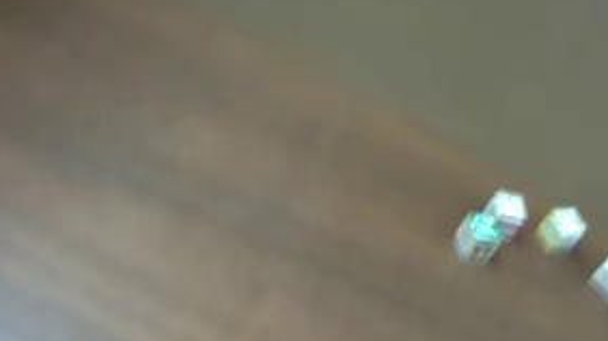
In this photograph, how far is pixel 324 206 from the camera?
63.1 cm

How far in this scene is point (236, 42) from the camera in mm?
770

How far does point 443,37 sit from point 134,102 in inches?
11.75

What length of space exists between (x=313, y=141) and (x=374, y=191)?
78 mm

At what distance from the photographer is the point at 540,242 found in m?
0.68

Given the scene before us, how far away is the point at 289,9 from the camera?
74.9 centimetres

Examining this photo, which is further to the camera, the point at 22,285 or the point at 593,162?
the point at 593,162

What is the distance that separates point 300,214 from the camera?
61.5 cm

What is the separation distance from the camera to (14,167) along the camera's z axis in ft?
1.87

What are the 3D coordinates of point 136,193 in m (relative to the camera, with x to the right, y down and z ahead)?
(-0.130, 0.019, 0.585)

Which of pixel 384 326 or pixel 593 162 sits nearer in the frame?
pixel 384 326

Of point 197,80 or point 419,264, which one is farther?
point 197,80

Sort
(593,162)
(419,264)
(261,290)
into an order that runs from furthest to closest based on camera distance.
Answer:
(593,162)
(419,264)
(261,290)

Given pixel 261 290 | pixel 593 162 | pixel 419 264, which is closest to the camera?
pixel 261 290

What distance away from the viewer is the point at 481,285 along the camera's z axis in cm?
61.3

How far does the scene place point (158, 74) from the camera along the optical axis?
0.70 metres

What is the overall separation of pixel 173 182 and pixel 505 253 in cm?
31.1

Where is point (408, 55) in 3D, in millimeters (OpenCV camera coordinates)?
(109, -118, 720)

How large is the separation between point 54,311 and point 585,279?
1.546 feet

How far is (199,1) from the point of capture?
787 mm

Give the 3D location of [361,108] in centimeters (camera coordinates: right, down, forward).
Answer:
(6.3, -6.5, 74.9)

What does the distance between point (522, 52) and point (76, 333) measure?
463mm

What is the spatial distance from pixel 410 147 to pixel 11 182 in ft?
1.21
